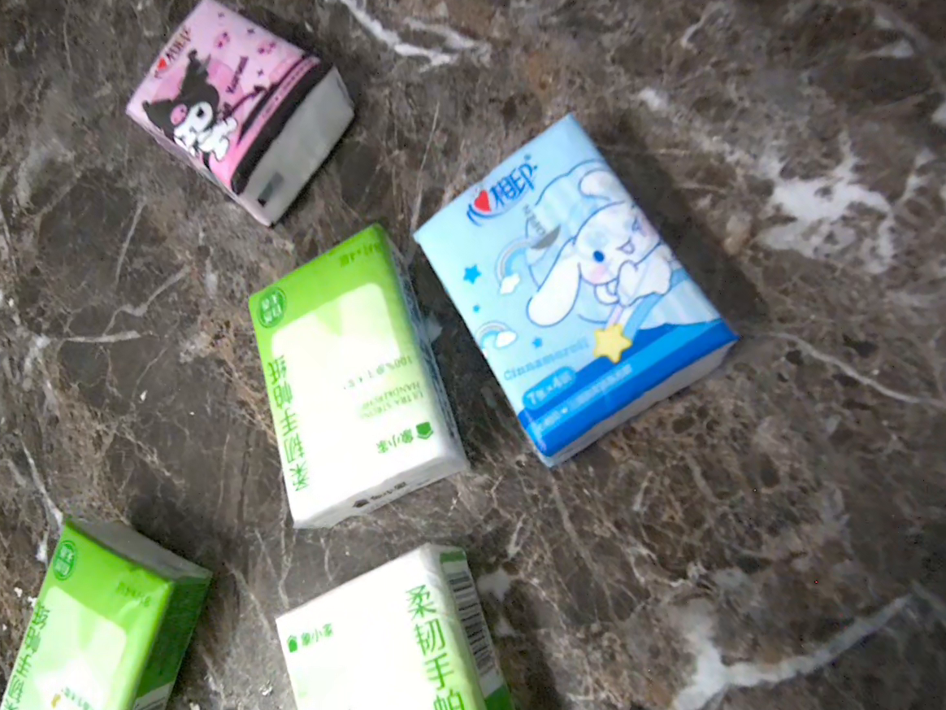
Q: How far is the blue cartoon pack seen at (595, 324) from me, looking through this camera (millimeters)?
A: I'd say 137 mm.
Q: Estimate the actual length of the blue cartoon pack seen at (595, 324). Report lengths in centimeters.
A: I make the blue cartoon pack seen at (595, 324) about 7 cm.
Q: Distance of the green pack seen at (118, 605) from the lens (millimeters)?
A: It's roughly 177 mm from the lens.
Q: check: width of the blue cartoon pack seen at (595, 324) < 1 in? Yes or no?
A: no
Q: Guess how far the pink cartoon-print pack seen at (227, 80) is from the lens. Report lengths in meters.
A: About 0.19 m from the camera.
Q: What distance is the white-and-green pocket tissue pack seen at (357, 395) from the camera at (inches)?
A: It's about 6 in away.
